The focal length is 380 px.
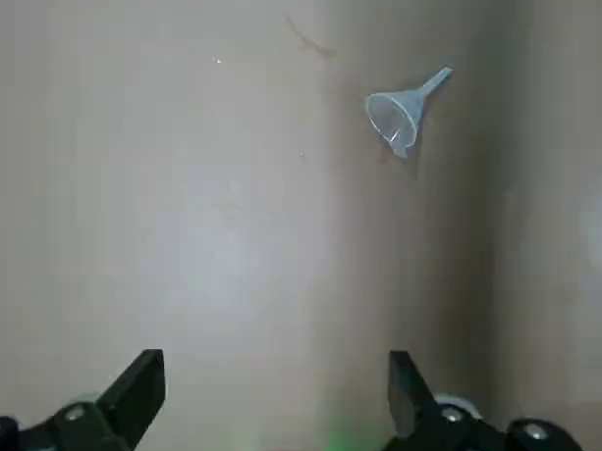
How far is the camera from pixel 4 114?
1.802 feet

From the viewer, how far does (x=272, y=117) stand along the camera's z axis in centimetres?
55.9

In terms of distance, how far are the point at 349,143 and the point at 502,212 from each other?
26.7cm

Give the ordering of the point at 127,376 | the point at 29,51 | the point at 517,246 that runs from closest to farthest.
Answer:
the point at 127,376
the point at 29,51
the point at 517,246

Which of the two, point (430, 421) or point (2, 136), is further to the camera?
point (2, 136)

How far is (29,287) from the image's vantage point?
0.608 metres

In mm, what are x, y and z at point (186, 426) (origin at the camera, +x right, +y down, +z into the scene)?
(-207, 363, 673)

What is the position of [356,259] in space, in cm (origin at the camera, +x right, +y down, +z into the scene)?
(8.9, 5.4, 61.0)

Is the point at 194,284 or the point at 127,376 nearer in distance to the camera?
the point at 127,376

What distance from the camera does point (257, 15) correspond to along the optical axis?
52.9 cm

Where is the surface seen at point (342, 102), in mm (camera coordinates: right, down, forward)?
(60, -179, 557)

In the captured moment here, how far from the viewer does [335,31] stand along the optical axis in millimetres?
536

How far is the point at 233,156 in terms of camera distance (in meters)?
0.570

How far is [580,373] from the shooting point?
26.20 inches

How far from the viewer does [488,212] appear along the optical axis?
59.7 centimetres

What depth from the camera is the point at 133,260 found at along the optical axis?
0.602 meters

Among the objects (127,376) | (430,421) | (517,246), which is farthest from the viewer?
(517,246)

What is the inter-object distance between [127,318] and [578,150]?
76.1cm

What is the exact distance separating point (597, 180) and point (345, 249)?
40.6cm

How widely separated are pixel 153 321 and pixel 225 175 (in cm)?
27.2

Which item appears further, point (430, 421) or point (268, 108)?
point (268, 108)

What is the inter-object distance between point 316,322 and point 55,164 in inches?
18.62

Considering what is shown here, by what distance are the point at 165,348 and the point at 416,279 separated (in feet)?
1.427
